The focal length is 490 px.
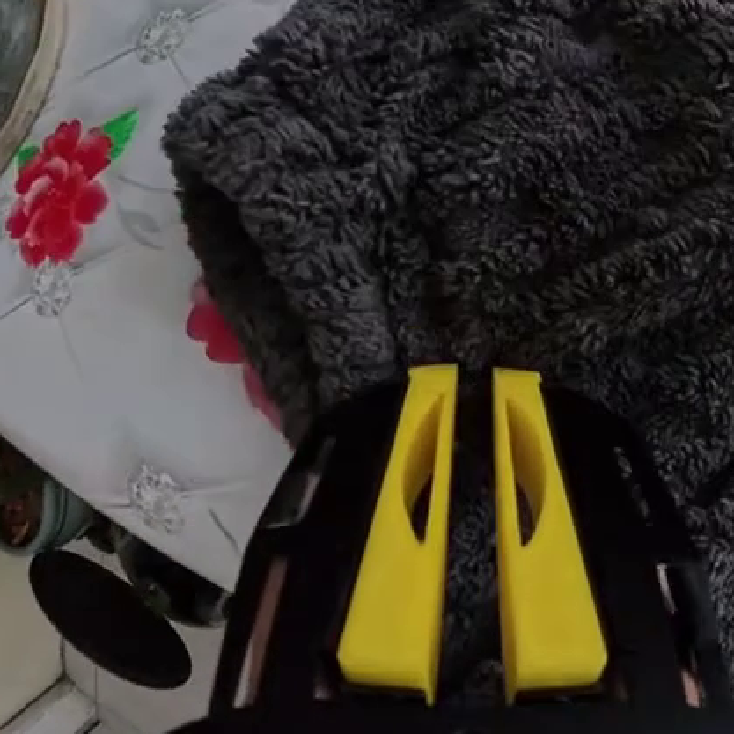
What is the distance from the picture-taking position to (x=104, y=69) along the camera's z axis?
23.4cm

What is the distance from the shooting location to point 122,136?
0.753 feet

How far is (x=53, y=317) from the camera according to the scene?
0.243m

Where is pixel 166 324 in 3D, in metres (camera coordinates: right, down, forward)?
(-0.094, -0.019, 0.225)

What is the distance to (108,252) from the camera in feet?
0.762

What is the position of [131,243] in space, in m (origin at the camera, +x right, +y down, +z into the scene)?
(-0.117, -0.059, 0.229)

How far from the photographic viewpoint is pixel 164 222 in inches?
8.79

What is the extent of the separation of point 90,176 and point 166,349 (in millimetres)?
105

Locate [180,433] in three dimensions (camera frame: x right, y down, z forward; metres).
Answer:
(-0.088, 0.030, 0.227)

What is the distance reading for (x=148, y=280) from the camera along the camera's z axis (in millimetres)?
226

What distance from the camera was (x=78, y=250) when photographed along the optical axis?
9.35 inches

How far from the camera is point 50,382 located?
246 mm

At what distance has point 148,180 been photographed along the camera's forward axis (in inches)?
8.87
